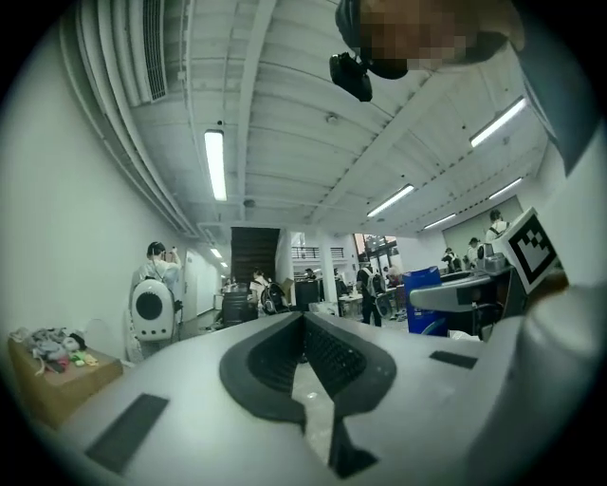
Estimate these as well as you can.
Which has more distance from the camera: the point at (248, 147) or the point at (291, 187)?
Answer: The farther one is the point at (291, 187).
At what distance from the camera does the point at (275, 170) appear?
Answer: Roughly 220 cm.
Depth reading at the point at (371, 274)?
Answer: The camera is 256 cm from the point at (371, 274).
Estimate how far the point at (248, 147) lies from the point at (331, 308) in the physical scene.
Answer: I'd say 326 cm.
Could you estimate how far the point at (426, 161) is from the camera?
Answer: 203 cm, roughly.
Between the point at (275, 170) and the point at (371, 274), how far is it?
Answer: 255 cm or so.
what is distance of the point at (331, 308) to the camera
Answer: Roughly 286 cm.
i need the depth for the point at (254, 256)
Answer: It's roughly 453 cm from the lens.
